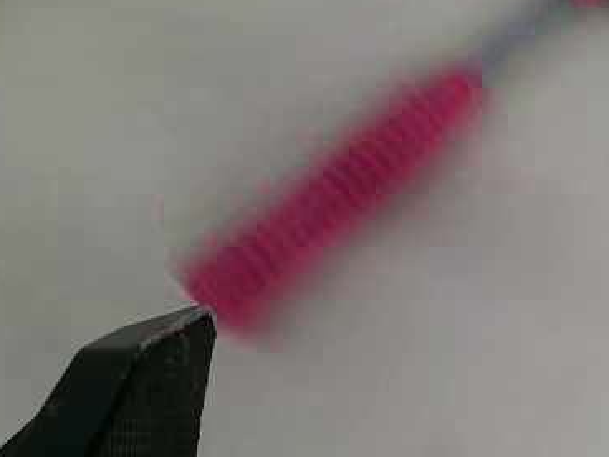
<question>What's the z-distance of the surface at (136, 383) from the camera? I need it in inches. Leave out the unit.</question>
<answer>2.8</answer>
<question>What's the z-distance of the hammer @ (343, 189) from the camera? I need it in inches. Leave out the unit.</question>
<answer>6.7</answer>
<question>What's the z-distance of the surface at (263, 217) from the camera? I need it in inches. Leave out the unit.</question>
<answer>6.7</answer>
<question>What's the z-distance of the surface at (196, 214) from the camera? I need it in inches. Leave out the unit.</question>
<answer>6.9</answer>
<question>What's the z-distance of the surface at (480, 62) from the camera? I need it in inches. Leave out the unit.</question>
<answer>7.3</answer>
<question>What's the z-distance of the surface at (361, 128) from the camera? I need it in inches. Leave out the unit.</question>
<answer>7.0</answer>
